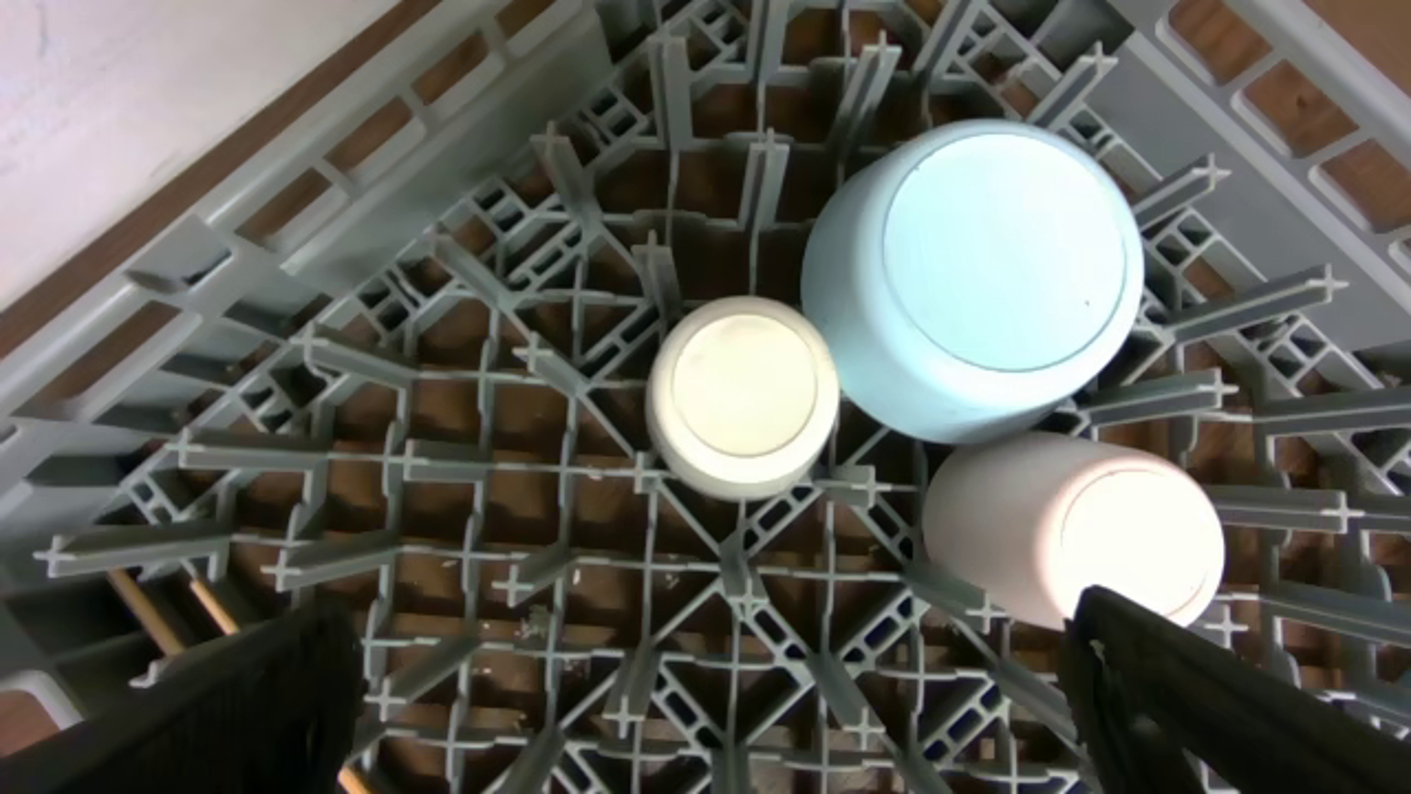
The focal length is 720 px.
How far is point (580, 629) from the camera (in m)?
0.312
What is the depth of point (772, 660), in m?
0.301
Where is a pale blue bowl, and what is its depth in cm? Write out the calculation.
Position in the image: (973, 261)
Edge pixels: (908, 145), (1042, 413)
Size in the image = sqrt((1042 - 908)**2 + (413 - 145)**2) = 300 px
Physical size ~ 10.0 cm
Depth = focal length * physical size / size in the image = 720 * 10.0 / 300 = 24.0 cm
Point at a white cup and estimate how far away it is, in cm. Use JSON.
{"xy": [1065, 514], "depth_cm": 22.0}
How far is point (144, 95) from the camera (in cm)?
29.7
